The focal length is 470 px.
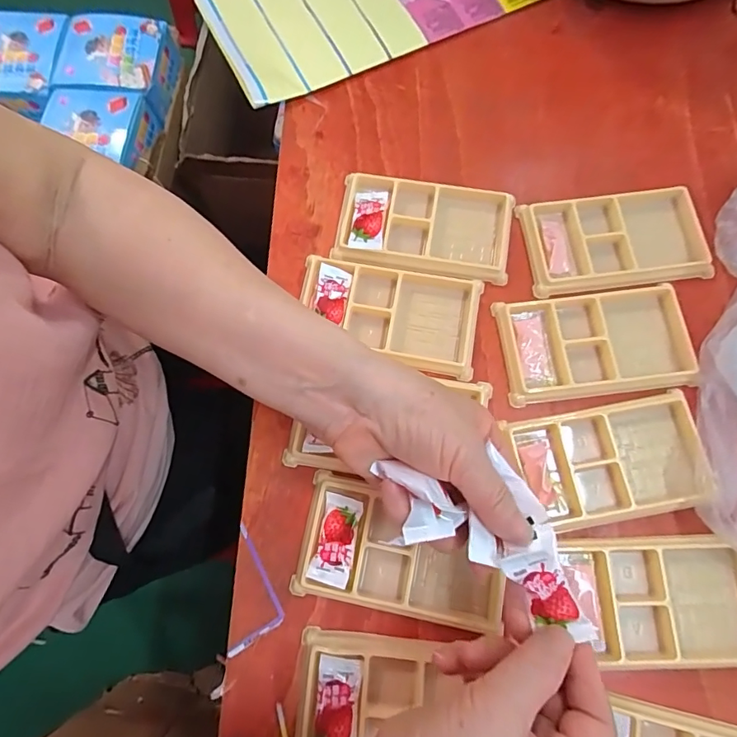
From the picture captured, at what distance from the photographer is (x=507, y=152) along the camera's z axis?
41.8 centimetres

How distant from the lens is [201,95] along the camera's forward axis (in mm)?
860

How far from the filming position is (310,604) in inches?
12.17

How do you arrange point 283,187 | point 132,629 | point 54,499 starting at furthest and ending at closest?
1. point 132,629
2. point 283,187
3. point 54,499

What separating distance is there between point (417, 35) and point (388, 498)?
41.8 centimetres

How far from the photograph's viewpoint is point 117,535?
1.186ft

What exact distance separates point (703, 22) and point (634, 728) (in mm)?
580

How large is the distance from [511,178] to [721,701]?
0.405m

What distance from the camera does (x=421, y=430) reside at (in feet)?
0.778

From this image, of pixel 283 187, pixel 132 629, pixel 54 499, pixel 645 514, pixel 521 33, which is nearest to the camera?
pixel 54 499

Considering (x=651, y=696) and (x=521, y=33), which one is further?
(x=521, y=33)

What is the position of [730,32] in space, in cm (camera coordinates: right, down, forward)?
(33.1, -30.7, 43.5)

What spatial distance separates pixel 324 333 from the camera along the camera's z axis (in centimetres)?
25.8

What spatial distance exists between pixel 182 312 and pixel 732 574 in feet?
1.259

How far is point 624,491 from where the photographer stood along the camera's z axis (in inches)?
12.59

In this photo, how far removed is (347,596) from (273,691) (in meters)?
0.076

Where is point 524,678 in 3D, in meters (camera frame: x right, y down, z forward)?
(0.072, 0.142, 0.216)

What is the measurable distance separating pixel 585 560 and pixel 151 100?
2.927ft

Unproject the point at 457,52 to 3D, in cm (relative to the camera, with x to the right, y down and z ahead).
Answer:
(8.2, -29.1, 43.5)

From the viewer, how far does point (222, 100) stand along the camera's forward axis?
2.821 ft

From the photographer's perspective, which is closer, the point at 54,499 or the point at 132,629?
the point at 54,499

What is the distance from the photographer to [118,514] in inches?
14.17

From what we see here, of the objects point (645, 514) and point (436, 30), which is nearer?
point (645, 514)
